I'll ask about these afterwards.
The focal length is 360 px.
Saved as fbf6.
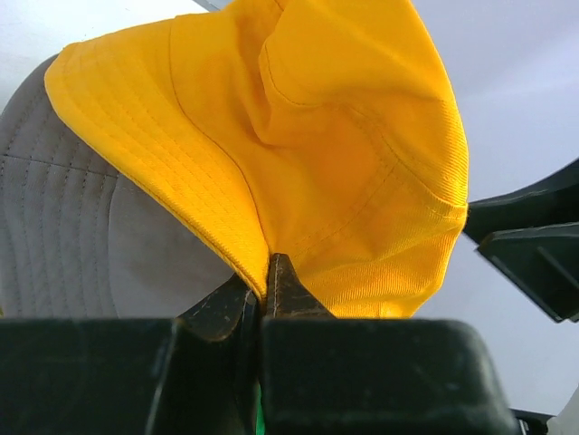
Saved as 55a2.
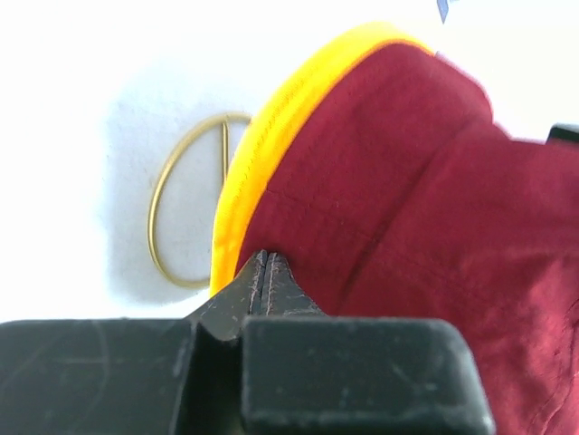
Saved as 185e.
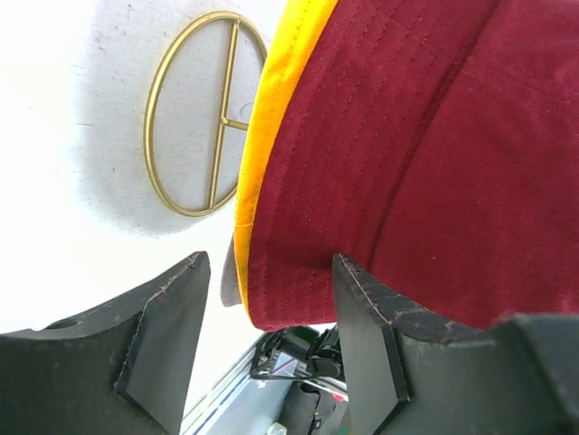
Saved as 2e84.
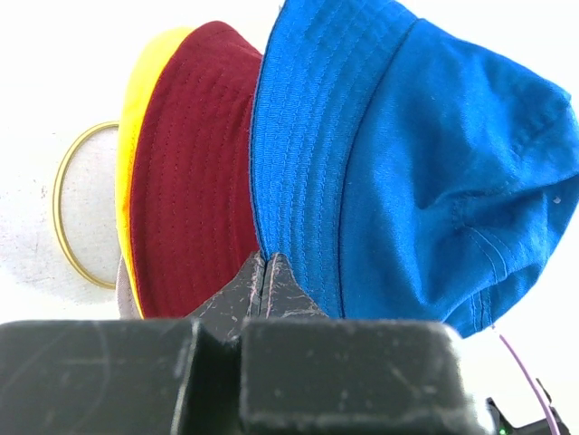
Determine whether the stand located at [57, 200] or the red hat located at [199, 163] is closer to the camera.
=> The red hat is closer to the camera.
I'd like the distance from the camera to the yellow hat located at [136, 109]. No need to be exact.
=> I'd estimate 18 cm.
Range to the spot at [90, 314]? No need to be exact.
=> It's 28 cm away.
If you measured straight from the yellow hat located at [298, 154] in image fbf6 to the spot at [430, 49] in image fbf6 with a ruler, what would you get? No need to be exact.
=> Just about 7 cm.
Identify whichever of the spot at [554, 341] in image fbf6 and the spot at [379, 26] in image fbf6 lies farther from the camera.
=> Looks like the spot at [554, 341] in image fbf6.
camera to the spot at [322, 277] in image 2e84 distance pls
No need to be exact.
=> It's 17 cm away.
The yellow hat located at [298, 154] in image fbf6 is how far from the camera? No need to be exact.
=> Around 17 cm.
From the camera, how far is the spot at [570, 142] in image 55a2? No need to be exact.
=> 32 cm, roughly.
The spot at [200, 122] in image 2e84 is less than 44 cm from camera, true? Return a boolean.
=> True
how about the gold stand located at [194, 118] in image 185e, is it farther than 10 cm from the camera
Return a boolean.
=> True
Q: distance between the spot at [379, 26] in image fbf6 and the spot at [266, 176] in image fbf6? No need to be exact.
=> The distance is about 8 cm.
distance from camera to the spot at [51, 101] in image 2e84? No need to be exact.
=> The spot at [51, 101] in image 2e84 sits about 24 cm away.
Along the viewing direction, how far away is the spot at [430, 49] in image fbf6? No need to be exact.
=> The depth is 13 cm.
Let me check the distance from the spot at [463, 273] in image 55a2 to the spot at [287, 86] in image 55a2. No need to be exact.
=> Straight line: 9 cm.
